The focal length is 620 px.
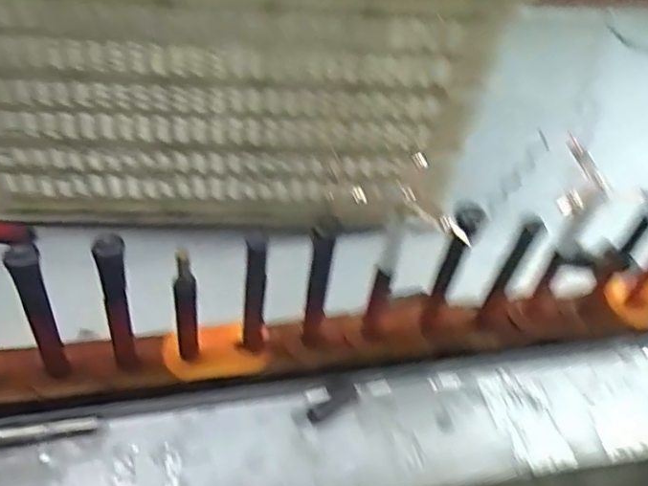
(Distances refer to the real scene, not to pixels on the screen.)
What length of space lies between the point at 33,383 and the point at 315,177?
310 mm

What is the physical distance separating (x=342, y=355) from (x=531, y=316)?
19.0 cm

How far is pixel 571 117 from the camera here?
1152 mm

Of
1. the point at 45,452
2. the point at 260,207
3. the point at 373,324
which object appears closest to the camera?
the point at 45,452

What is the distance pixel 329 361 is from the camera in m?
0.545

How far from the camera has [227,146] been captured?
582 mm

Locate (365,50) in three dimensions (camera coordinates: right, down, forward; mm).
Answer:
(36, -168, 530)

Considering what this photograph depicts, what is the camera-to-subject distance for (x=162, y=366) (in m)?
0.509

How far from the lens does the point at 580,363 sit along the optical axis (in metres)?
0.592

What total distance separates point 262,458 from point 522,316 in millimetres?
272

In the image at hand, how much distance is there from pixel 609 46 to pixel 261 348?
3.099 ft

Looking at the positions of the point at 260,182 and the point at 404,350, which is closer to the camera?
the point at 404,350

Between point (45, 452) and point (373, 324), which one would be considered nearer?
point (45, 452)

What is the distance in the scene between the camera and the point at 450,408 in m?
0.549

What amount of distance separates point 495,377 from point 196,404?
261 mm

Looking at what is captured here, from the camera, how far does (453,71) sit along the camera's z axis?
0.553m

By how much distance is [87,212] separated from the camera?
24.77 inches

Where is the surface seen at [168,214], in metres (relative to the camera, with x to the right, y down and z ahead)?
(-0.161, -0.030, 0.644)

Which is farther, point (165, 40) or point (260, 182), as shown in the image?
point (260, 182)

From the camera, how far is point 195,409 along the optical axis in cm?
51.4

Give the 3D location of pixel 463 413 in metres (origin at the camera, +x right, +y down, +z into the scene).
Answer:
(0.118, 0.143, 0.547)

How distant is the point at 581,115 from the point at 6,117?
0.985 meters

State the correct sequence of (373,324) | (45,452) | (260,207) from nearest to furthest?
(45,452), (373,324), (260,207)
